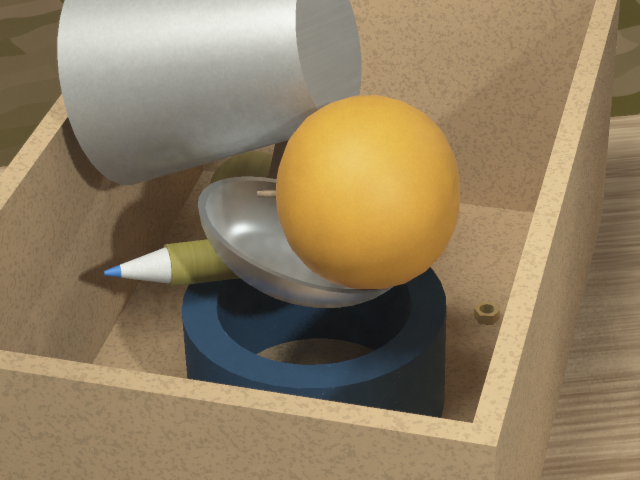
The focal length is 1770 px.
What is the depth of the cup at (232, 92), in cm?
66.7
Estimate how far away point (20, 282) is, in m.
0.651
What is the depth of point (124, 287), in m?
0.766
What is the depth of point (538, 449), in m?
0.657
